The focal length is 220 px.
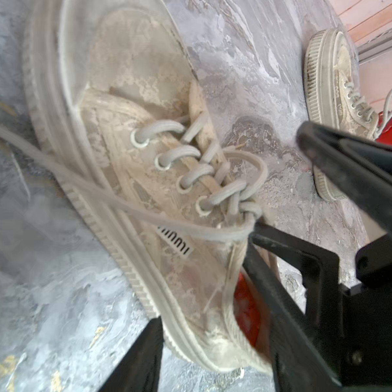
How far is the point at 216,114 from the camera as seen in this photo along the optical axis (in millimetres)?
216

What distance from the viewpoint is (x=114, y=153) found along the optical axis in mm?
113

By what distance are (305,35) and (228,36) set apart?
0.683 ft

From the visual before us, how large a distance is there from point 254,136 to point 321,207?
0.196 m

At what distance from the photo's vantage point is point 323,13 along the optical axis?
40.9 centimetres

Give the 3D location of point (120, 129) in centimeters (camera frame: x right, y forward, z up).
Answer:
(-3.7, 11.4, 3.1)

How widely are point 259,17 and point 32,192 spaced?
30.3 cm

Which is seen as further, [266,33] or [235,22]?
[266,33]

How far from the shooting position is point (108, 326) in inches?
5.73

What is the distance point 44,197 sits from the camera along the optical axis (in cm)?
13.1

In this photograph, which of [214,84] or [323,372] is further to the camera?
[214,84]

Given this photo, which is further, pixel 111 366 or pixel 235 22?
pixel 235 22

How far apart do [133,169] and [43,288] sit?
80 millimetres

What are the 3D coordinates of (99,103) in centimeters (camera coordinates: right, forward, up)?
(-4.5, 11.0, 4.1)

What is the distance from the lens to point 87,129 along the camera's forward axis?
10.9 cm

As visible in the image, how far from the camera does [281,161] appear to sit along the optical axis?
0.283 meters

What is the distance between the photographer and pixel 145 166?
0.117 meters
